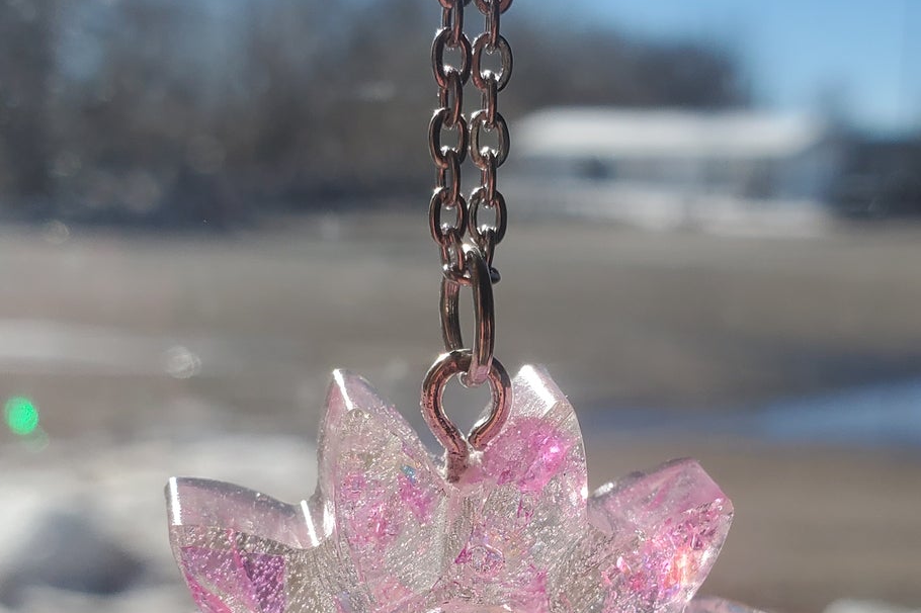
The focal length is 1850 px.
As far as I can tell, the flower petal located at (x=382, y=493) is 10.5 cm from the camera.
The distance between the lens and the point at (x=477, y=464) is 10.7 cm.
Measured from the camera, the point at (x=458, y=513) is 10.6 cm away.
From the lens, the point at (x=417, y=562) is about 10.6 cm away.
The depth of the point at (x=410, y=553) is 10.6 cm.
